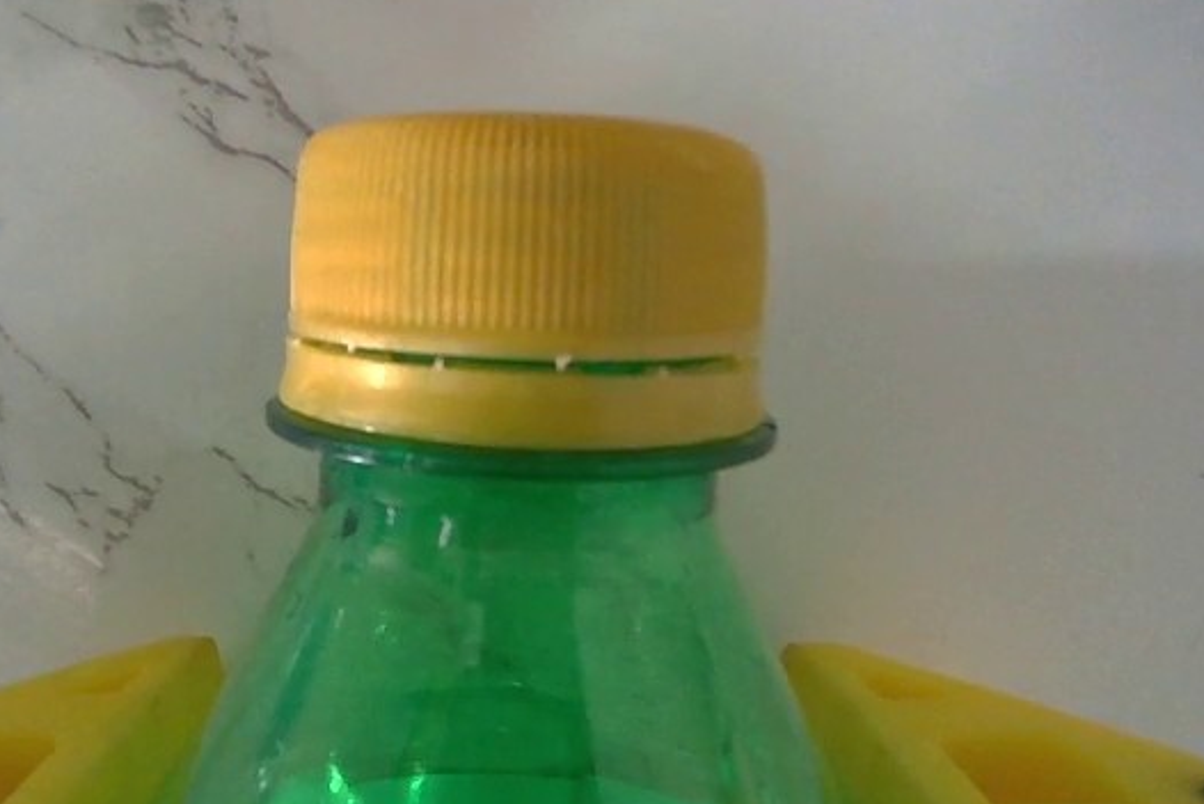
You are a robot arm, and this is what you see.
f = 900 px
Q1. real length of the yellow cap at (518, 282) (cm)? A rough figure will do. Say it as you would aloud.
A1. Four centimetres.

